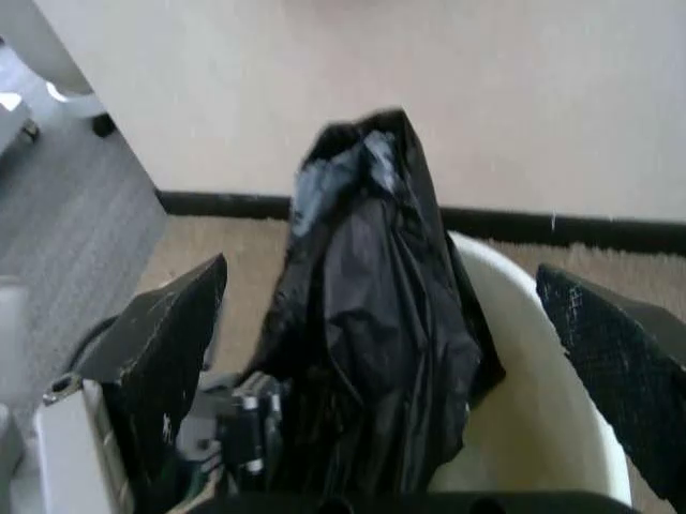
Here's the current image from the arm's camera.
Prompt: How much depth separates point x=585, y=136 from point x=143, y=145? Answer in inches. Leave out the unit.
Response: 10.0

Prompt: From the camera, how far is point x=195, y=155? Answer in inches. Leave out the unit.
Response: 26.5

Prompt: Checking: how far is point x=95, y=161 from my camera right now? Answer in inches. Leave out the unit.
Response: 39.0

